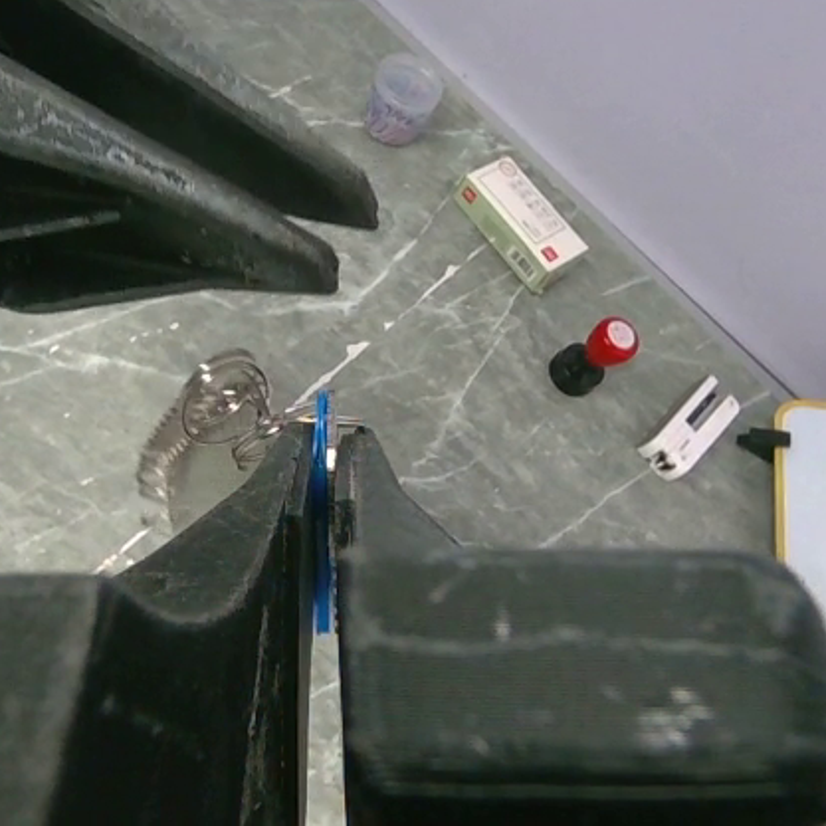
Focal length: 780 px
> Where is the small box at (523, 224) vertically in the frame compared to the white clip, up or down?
up
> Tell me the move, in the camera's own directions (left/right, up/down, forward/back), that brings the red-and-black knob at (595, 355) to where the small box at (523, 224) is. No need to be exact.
left: 42 mm, then up: 109 mm, then forward: 60 mm
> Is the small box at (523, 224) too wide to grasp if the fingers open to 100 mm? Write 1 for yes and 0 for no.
0
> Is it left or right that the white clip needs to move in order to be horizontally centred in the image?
left
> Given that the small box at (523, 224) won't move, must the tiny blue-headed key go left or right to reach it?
right
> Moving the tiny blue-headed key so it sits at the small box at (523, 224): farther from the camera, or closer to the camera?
farther
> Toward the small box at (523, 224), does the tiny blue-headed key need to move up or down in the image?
up
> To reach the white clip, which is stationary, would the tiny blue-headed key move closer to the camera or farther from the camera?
farther
